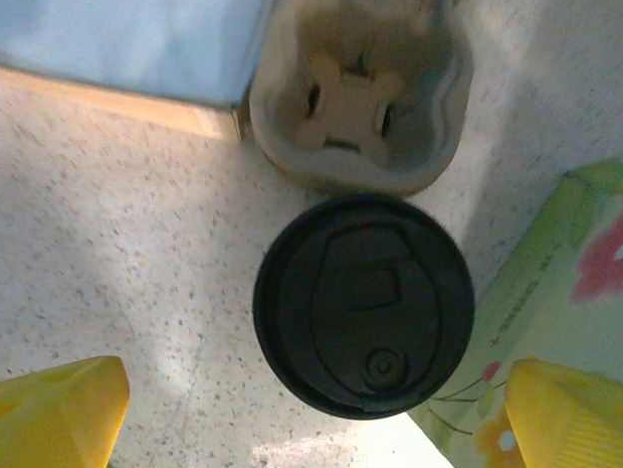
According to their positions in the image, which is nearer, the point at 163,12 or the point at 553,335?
the point at 553,335

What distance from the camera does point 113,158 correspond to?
0.254 m

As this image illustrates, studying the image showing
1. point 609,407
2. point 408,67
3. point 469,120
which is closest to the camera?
point 609,407

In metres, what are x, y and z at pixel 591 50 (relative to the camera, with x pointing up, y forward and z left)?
(0.137, 0.291, -0.209)

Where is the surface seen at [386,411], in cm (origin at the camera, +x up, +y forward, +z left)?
(-6.5, 14.3, -2.7)

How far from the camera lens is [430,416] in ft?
0.759

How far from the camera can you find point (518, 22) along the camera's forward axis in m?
0.287

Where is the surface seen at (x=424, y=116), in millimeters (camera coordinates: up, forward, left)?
(60, 200, -58)

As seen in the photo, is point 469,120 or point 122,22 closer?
point 122,22

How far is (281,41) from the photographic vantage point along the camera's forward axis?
186 millimetres

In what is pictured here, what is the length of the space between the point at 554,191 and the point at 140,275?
0.293m

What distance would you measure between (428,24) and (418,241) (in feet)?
0.402

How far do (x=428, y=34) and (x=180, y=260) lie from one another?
196 mm

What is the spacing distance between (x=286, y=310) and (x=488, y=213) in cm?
19.5

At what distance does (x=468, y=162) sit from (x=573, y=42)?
0.409ft

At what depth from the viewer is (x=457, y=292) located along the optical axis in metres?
0.149

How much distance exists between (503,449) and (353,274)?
0.106m

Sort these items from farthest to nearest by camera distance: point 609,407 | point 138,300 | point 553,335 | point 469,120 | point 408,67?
point 469,120 → point 138,300 → point 408,67 → point 553,335 → point 609,407

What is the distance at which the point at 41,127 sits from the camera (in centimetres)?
25.1

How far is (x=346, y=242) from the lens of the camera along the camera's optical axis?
0.145 metres

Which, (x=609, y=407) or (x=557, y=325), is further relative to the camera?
(x=557, y=325)

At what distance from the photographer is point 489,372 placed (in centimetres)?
21.5

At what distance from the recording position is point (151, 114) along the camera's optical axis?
235 mm
